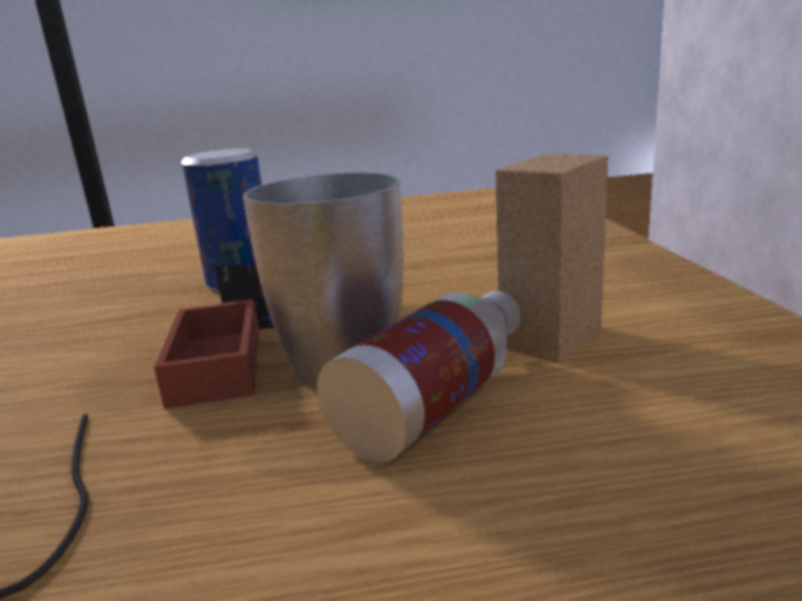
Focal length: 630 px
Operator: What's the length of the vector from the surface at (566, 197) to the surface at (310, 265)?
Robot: 15.2 cm.
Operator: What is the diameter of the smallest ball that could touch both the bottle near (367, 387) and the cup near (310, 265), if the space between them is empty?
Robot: 1.2 cm.
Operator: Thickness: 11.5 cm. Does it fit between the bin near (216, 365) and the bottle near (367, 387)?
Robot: No.
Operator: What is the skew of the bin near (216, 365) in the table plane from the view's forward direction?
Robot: 8°.
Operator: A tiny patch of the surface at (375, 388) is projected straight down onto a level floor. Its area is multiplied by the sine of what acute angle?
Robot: 0°.
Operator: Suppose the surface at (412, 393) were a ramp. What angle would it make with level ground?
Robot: 66°.
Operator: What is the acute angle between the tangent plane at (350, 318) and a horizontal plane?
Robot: 83°.
